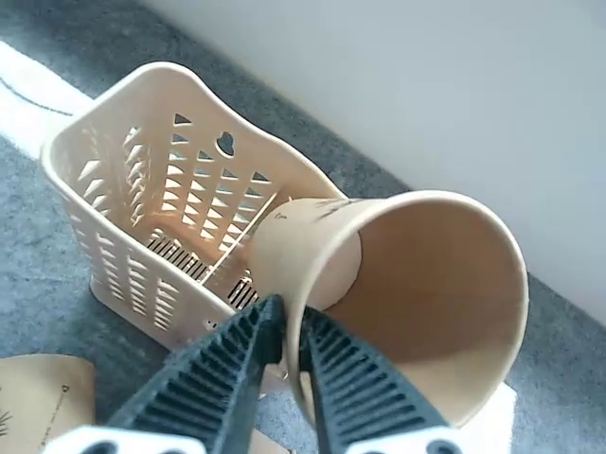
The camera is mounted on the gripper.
Length of the straight line joining pixel (x=98, y=381) and pixel (x=569, y=394)? Report lengths in centimetres. Round it.
39
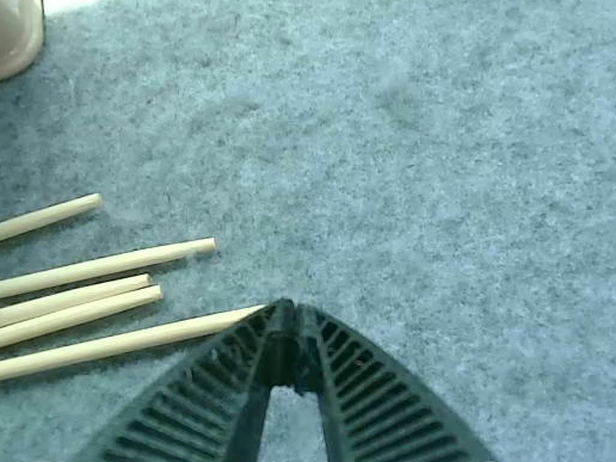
Length of the straight line joining pixel (x=577, y=294) and pixel (x=308, y=105)? Report lengths in centimetres. Round it.
11
